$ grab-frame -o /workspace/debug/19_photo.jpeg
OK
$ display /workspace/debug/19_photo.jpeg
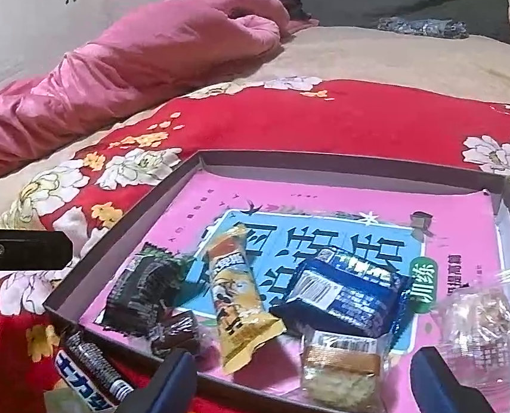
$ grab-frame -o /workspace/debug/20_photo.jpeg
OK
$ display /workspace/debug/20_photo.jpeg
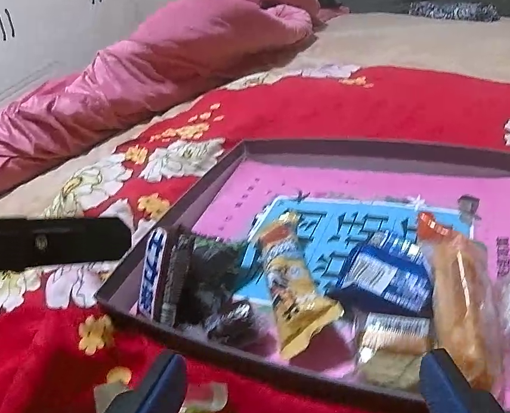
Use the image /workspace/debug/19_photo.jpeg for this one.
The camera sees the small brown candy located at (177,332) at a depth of 18.7 cm.
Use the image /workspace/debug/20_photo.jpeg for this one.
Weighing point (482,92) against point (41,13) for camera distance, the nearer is point (482,92).
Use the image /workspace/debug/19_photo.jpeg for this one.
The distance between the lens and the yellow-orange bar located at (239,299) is 20.8 cm.
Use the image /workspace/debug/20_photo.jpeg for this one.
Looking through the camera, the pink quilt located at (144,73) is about 74.0 cm away.
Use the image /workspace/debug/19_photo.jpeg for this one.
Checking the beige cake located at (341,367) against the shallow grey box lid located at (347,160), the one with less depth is the beige cake.
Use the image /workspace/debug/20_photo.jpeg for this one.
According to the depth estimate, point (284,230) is 24.8 cm from the camera.
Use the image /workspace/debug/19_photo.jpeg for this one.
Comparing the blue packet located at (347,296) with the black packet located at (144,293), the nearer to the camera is the blue packet.
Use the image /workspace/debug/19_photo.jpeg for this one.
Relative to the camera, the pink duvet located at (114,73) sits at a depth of 71.9 cm.
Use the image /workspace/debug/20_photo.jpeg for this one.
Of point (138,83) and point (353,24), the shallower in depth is point (138,83).
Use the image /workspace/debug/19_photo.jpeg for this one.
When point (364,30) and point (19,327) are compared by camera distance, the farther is point (364,30).
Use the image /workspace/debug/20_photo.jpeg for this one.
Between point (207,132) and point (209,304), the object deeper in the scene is point (207,132).
